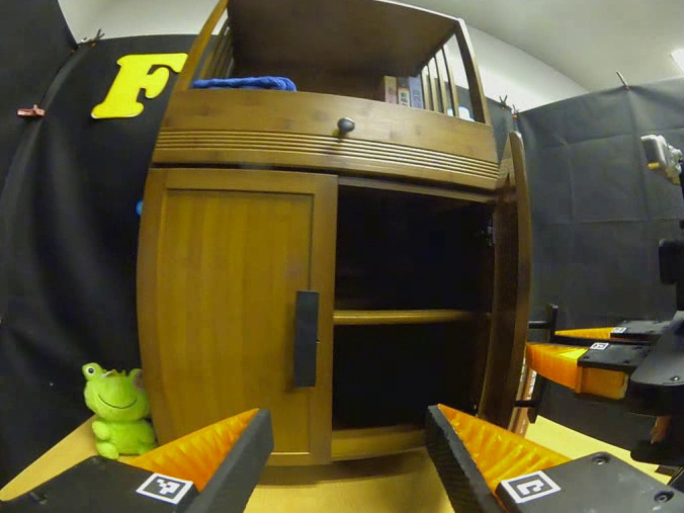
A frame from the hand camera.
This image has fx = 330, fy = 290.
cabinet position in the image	<317, 225>
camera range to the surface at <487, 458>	9 centimetres
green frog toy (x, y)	<116, 409>
